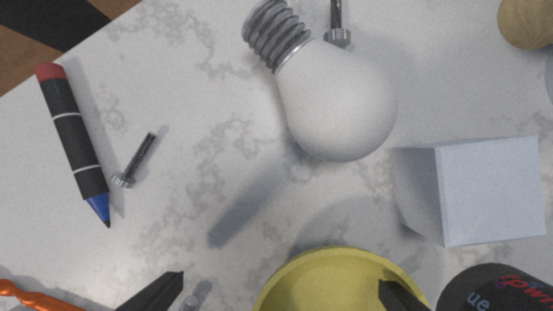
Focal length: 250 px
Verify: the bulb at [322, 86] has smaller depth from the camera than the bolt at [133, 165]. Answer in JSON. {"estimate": true}
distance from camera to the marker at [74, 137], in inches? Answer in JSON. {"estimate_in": 5.2}
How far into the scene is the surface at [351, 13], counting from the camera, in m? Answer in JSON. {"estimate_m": 0.142}
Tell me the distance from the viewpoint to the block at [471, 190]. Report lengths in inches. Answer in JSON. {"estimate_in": 4.1}
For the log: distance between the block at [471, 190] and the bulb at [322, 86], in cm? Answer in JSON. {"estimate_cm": 7.4}
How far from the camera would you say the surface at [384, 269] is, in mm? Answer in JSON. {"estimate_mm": 126}
